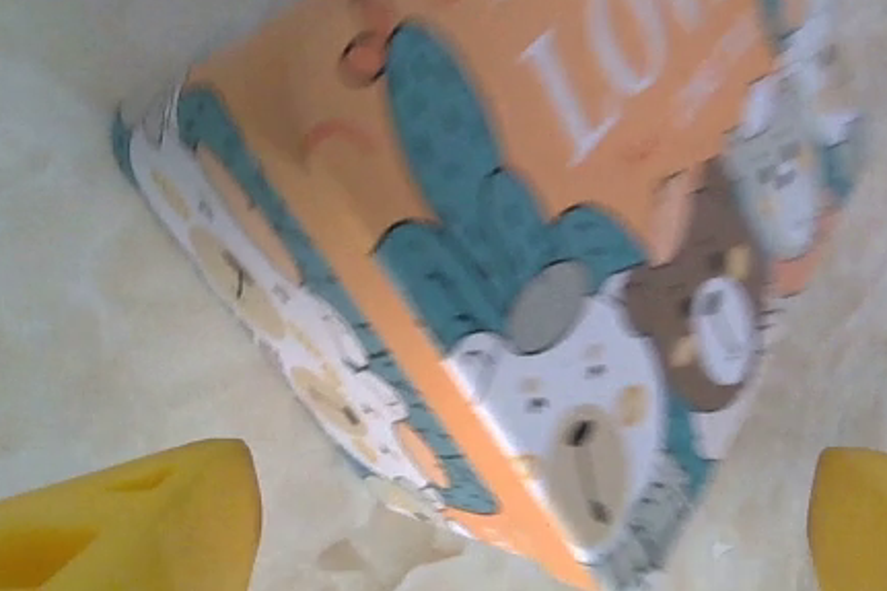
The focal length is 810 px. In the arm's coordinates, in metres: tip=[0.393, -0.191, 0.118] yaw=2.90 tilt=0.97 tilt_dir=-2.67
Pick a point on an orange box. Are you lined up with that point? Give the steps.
Orange box: pixel (515, 188)
Spot straight below the gripper: (148, 397)
Gap right in the image ~ 0.030 m
Gap up in the image ~ 0.040 m
Image right, in the arm's axes = (cos(yaw), sin(yaw)) = (cos(2.90), sin(2.90)) = (-0.971, 0.239)
Image up, in the arm's axes = (-sin(yaw), cos(yaw)) = (-0.239, -0.971)
Move = gap right * image right + gap up * image up = 0.030 * (-0.971, 0.239) + 0.040 * (-0.239, -0.971) = (-0.039, -0.032) m
New position = tip + move = (0.393, -0.191) + (-0.039, -0.032) = (0.354, -0.223) m
Length of the move = sqrt((-0.039)**2 + (-0.032)**2) = 0.050 m
Lined up (within 0.02 m)? 0.050 >= 0.02, so no
